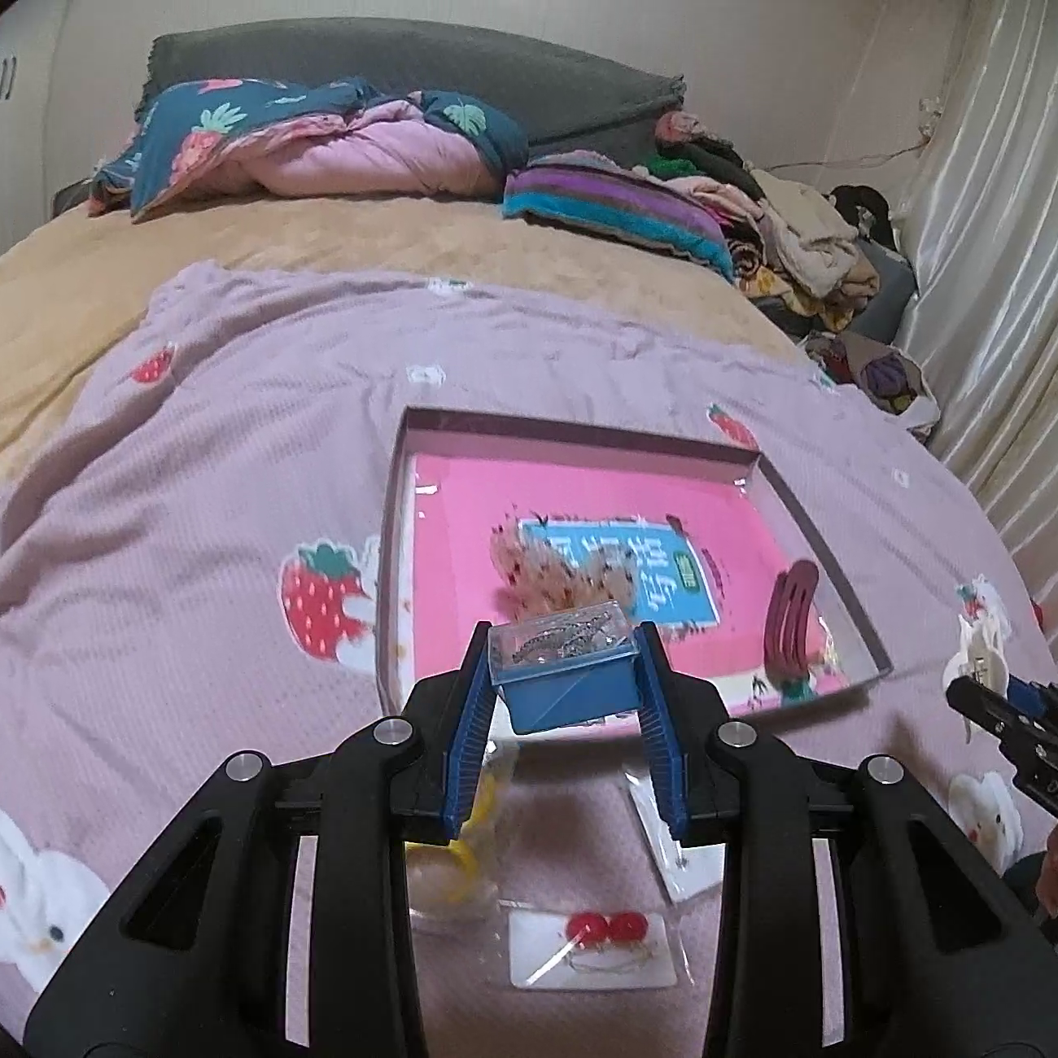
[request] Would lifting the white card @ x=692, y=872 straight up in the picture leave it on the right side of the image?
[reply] Yes
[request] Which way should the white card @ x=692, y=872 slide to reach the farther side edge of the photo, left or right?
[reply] Left
